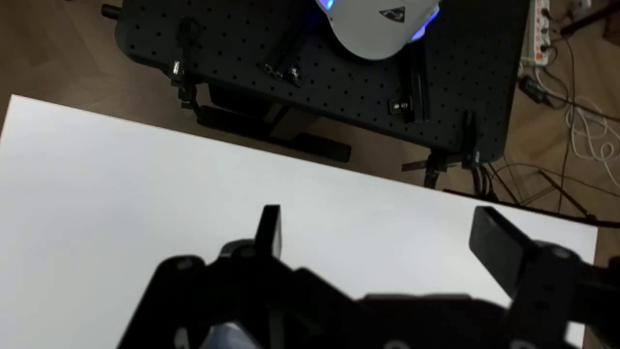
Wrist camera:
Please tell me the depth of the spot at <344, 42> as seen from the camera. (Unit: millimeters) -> 563mm.
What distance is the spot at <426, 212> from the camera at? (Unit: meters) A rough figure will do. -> 0.72m.
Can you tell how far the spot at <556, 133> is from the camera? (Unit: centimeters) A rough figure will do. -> 200cm.
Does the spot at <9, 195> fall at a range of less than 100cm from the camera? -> Yes.
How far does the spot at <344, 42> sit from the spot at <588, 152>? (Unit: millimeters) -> 2138mm.
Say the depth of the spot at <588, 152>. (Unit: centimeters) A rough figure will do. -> 205cm.
